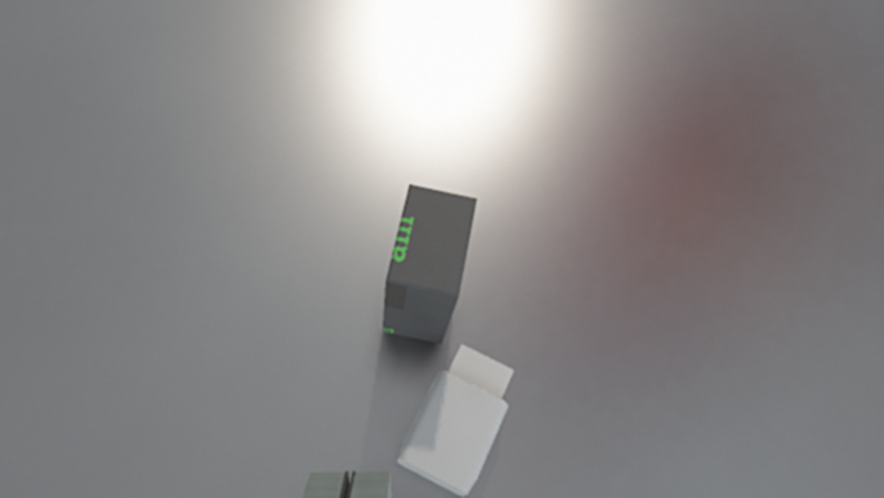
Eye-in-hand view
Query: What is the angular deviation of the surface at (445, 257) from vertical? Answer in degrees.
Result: around 90°
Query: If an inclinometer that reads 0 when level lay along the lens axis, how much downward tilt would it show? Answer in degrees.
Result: around 65°
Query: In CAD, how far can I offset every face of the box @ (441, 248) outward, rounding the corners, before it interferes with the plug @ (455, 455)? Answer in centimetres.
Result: around 0.7 cm
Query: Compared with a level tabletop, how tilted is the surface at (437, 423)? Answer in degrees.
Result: around 0°
